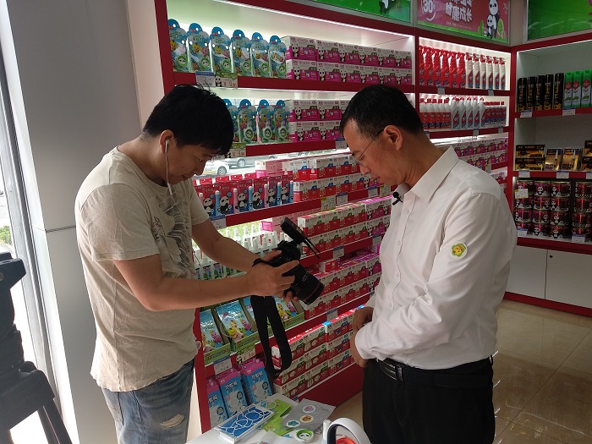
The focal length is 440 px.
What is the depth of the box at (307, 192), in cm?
237.2
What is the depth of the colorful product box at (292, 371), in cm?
243.7
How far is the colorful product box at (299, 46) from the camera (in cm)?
225.4
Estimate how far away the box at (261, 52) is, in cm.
206.9
